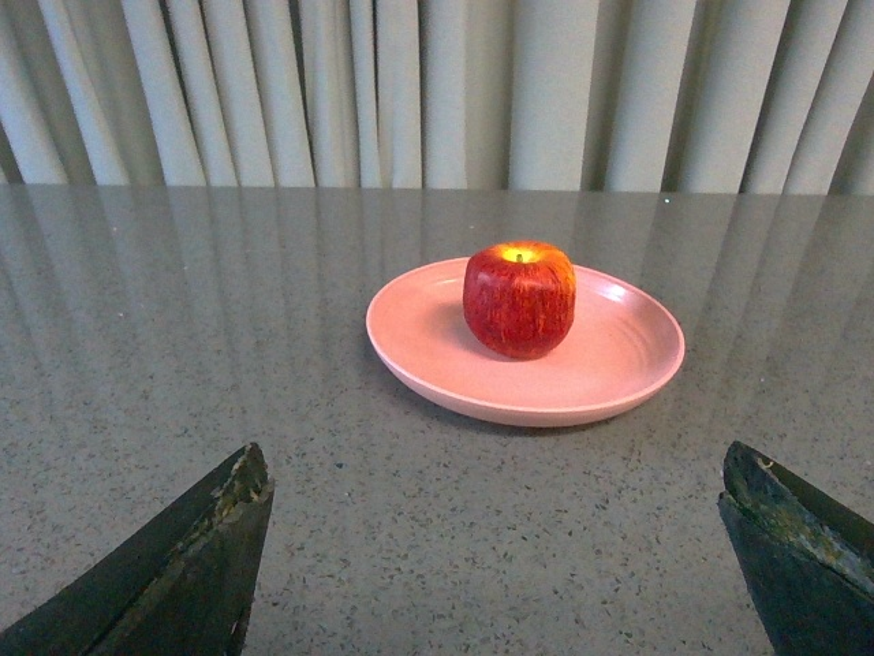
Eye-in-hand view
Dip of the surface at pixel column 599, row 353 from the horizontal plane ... 5 deg
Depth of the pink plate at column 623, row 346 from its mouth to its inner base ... 0.9 inches
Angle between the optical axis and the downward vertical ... 61 deg
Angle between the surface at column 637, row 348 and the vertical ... 64 deg
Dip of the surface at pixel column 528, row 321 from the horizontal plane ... 87 deg
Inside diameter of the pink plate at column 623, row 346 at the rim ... 7.3 inches
